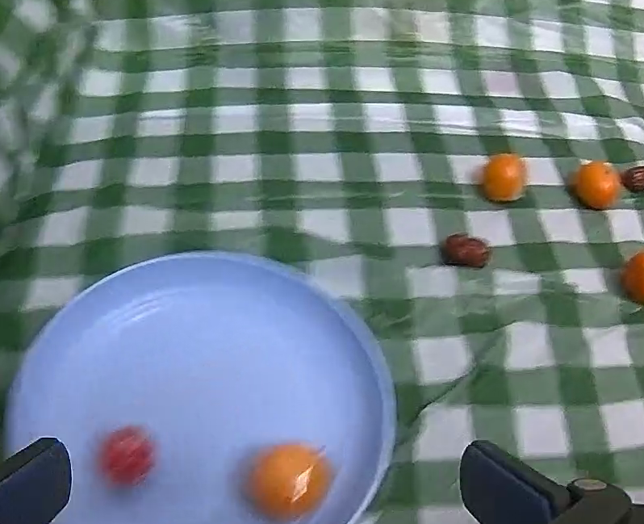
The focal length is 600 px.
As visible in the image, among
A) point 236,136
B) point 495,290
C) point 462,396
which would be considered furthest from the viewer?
point 236,136

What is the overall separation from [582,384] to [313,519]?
0.188 meters

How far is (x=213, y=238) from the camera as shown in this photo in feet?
1.260

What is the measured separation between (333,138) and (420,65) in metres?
0.137

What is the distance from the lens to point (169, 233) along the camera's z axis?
1.264 feet

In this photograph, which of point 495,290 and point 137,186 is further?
point 137,186

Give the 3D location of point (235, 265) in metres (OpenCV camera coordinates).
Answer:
(-0.052, 0.002, 0.355)

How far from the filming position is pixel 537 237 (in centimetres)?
42.3

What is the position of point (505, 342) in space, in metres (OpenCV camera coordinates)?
(0.115, 0.049, 0.360)

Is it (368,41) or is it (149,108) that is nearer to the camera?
(149,108)

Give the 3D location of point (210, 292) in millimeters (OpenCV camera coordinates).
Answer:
(-66, 18, 353)

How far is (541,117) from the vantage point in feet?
1.656

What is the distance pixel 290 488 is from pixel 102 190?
0.859 feet

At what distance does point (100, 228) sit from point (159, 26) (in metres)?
0.232

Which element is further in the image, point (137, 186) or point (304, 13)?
point (304, 13)

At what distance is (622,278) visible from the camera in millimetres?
399

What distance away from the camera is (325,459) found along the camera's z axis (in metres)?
0.280

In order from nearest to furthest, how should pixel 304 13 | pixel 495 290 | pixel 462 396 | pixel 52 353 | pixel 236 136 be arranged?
1. pixel 52 353
2. pixel 462 396
3. pixel 495 290
4. pixel 236 136
5. pixel 304 13

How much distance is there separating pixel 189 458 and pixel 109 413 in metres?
0.050

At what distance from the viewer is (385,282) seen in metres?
0.381

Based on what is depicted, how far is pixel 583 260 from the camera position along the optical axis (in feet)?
1.349

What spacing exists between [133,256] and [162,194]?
0.066 meters

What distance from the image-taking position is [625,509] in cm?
8.3
